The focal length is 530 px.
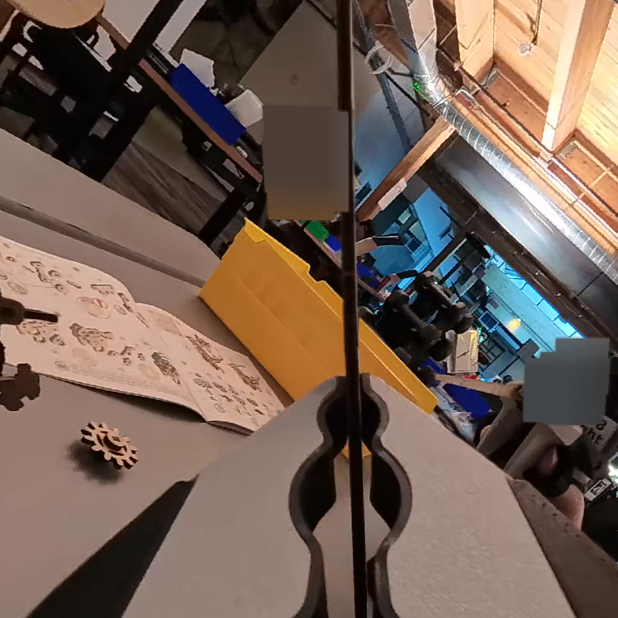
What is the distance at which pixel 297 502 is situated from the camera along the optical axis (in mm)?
87

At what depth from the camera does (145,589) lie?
0.232 feet

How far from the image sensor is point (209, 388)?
0.427 m

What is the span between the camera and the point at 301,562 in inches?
2.87

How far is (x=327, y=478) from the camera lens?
0.333ft

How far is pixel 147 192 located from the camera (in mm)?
4978

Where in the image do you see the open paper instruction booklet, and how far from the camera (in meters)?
(137, 329), 0.404 meters

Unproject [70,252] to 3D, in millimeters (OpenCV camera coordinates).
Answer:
(-187, -34, 467)

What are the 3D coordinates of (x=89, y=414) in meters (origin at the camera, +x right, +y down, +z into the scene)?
(-0.115, 0.062, 0.290)

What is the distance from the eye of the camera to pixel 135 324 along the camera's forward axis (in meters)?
0.411

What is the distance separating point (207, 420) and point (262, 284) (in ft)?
0.834

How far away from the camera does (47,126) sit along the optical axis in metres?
2.379
